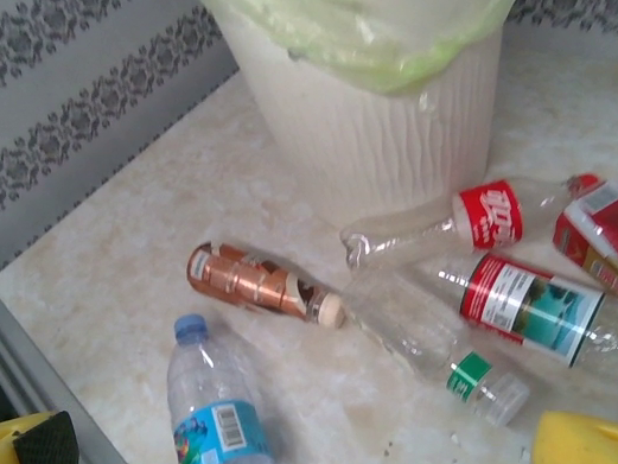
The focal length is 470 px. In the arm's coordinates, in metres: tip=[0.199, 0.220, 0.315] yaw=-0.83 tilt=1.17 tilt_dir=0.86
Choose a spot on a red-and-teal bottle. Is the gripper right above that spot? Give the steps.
Red-and-teal bottle: pixel (527, 307)
Spot straight below the gripper: below the image
Offset right in the image ≈ 0.108 m
Offset up in the image ≈ 0.164 m
Image right, in the arm's axes = (cos(yaw), sin(yaw)) = (cos(-0.83), sin(-0.83)) = (0.675, -0.738)
Image up, in the arm's axes = (-sin(yaw), cos(yaw)) = (0.738, 0.675)
Move = offset right · image right + offset up · image up = 0.108 · (0.675, -0.738) + 0.164 · (0.738, 0.675) = (0.194, 0.031) m
Goal = tip + move = (0.199, 0.220) + (0.194, 0.031) = (0.393, 0.251) m
Length of the move = √(0.194² + 0.031²) = 0.196 m
Lined up (within 0.02 m)? 0.196 ≥ 0.02, so no
